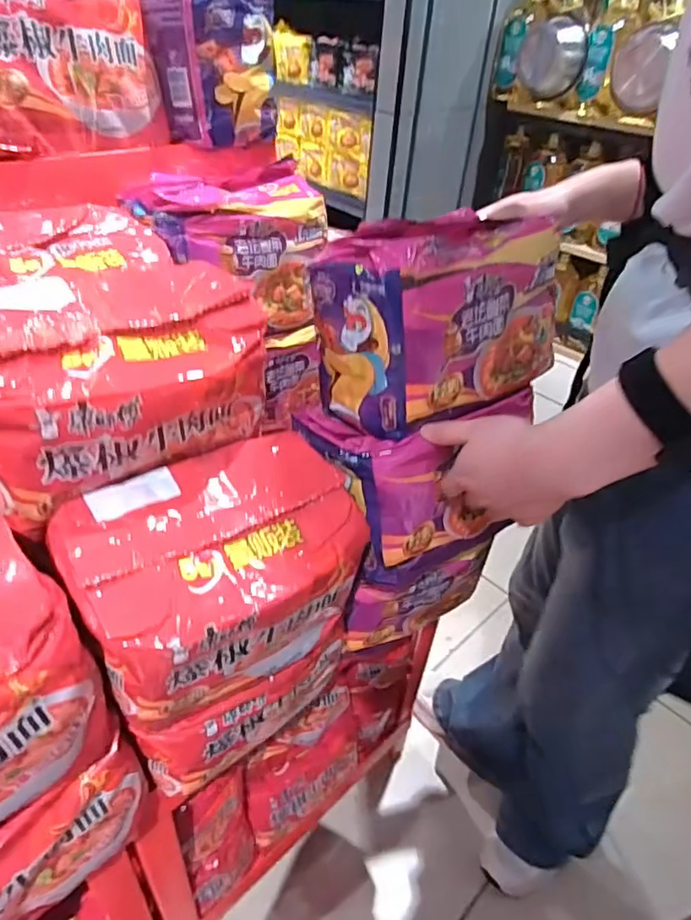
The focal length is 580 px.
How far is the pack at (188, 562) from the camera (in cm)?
44.5
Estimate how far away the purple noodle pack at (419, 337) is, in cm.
49.0
